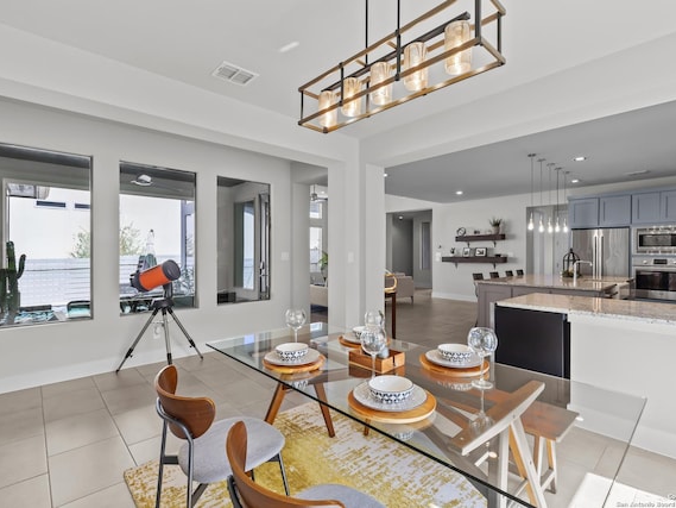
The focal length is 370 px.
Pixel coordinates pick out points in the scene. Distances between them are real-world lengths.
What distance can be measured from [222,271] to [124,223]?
1290mm

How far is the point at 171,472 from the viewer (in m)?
2.12

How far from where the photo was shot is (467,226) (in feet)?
31.3

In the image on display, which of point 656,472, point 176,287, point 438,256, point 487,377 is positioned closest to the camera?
point 487,377

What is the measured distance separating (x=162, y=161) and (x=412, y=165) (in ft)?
11.5

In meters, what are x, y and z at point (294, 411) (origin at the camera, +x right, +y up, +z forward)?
(-0.35, -1.24, 2.90)

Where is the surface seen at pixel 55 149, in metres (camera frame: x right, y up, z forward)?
(-2.73, 1.01, 3.54)

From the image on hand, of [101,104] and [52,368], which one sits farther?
[52,368]

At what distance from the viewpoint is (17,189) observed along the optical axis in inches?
136

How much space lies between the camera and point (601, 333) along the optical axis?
8.79 ft

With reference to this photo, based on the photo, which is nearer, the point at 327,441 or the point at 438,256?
the point at 327,441

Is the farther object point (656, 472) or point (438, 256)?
point (438, 256)

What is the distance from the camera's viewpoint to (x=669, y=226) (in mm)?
5911

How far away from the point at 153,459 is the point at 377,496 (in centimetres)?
138

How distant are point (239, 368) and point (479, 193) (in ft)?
21.5

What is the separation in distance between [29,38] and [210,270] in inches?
110

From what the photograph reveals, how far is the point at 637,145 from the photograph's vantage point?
454cm

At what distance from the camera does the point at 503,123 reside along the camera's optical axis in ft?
10.0

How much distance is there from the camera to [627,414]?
4.66 feet

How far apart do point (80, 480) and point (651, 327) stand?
359 cm

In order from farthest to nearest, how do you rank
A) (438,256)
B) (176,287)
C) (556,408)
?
(438,256) > (176,287) > (556,408)

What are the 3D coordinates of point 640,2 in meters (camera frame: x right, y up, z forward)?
(1.68, 1.39, 2.03)

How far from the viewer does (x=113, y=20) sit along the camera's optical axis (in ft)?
7.38
